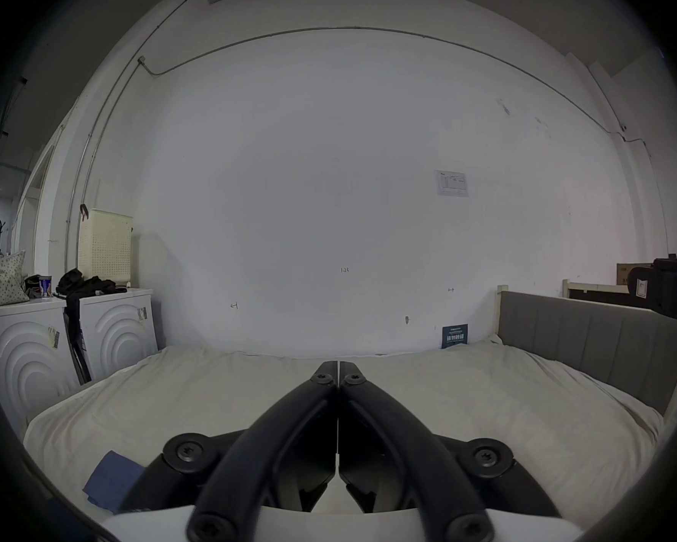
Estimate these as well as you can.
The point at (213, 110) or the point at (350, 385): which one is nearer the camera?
the point at (350, 385)
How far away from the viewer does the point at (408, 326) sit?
45.0 inches
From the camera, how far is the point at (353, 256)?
45.2 inches
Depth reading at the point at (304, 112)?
44.7 inches
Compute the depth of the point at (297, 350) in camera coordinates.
45.4 inches
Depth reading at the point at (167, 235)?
46.0 inches
